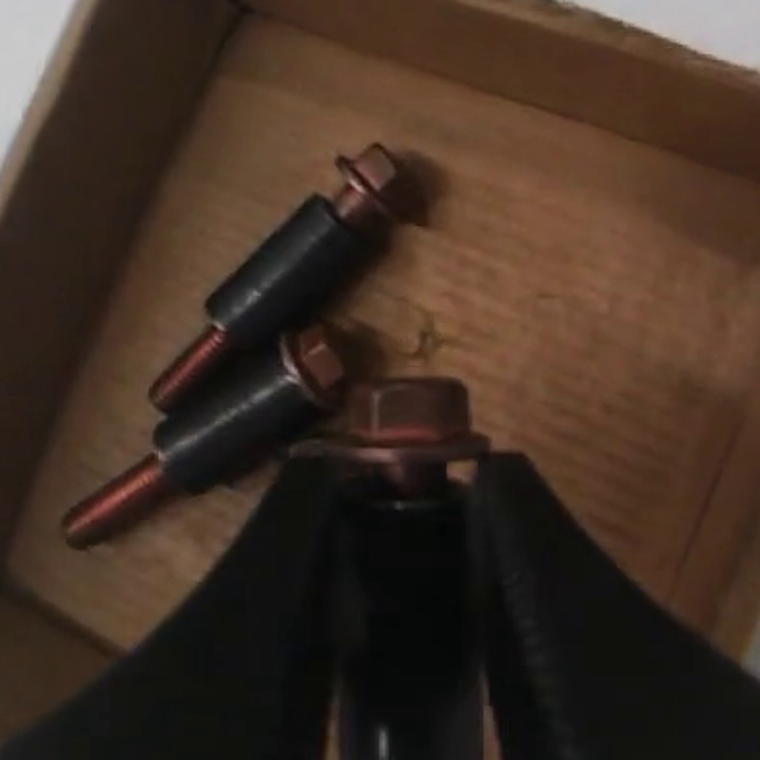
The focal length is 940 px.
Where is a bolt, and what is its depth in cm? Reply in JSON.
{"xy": [308, 260], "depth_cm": 20.0}
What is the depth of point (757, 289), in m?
0.190
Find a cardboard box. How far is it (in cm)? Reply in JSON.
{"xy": [652, 265], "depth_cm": 19.7}
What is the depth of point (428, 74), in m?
0.216
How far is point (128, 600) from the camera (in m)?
0.216
